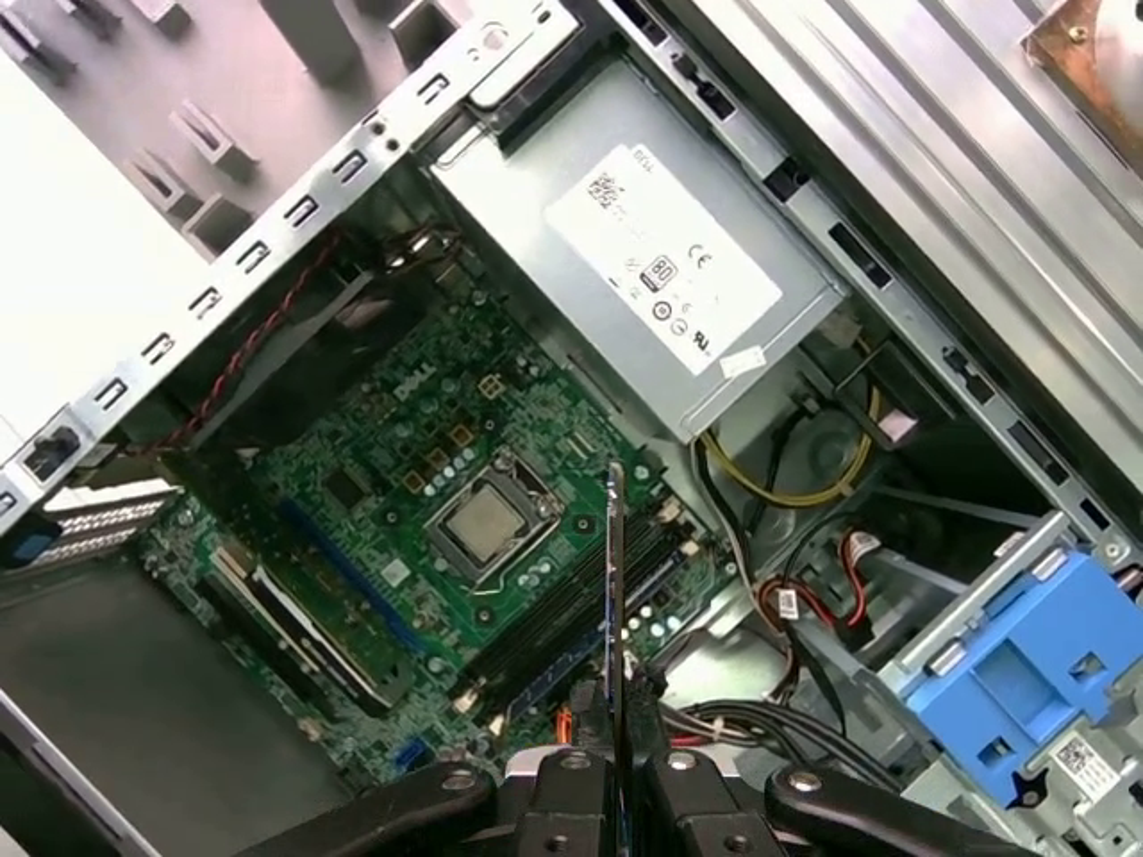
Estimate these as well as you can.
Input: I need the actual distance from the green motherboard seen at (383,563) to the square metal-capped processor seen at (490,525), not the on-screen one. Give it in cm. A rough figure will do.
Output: That's roughly 6 cm.
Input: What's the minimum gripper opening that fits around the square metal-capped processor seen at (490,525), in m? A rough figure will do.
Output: Around 0.05 m across.
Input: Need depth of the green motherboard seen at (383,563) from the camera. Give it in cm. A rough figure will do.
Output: Roughly 39 cm.
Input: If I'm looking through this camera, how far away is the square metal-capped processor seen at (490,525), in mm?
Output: Roughly 388 mm from the viewpoint.
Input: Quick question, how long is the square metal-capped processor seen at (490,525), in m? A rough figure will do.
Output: close to 0.07 m
